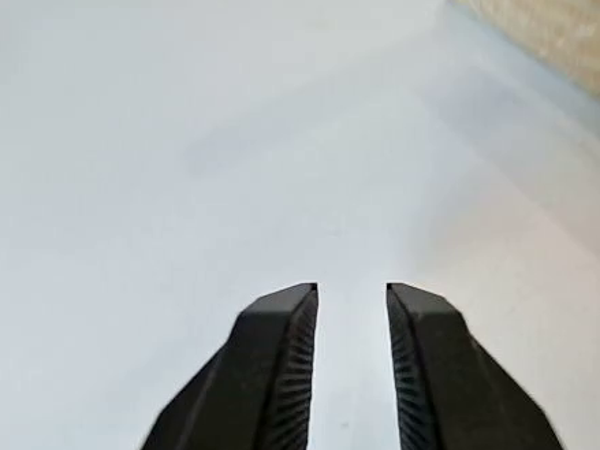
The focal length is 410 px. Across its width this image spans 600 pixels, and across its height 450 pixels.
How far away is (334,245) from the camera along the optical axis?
0.126m

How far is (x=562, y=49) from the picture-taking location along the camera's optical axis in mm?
144

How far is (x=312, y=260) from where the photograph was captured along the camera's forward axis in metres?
0.124

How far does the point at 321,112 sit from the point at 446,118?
0.151 ft

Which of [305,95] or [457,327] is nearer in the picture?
[457,327]

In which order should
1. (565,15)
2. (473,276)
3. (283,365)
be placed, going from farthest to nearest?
(565,15), (473,276), (283,365)

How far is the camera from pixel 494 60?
6.22 inches

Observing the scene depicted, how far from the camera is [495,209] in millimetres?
121

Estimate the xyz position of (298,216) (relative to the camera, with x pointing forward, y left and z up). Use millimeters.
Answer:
(136, 0, 2)

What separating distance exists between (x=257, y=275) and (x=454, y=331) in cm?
7.2

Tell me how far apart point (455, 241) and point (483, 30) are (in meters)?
0.102

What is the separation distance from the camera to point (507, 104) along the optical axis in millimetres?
144

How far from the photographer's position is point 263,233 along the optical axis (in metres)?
0.136

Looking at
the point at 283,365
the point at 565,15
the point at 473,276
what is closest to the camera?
the point at 283,365

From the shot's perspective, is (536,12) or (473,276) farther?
(536,12)

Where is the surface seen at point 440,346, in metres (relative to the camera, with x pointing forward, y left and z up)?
(0.063, -0.023, -0.020)

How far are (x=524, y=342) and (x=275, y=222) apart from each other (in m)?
0.081

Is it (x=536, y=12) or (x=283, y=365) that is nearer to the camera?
(x=283, y=365)

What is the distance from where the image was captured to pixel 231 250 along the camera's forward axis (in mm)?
134

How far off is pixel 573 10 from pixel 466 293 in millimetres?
104

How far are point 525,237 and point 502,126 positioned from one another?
4.5 centimetres

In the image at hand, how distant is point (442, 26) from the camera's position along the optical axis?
0.176 metres

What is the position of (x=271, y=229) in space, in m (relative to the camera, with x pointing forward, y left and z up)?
(0.136, 0.009, -0.002)
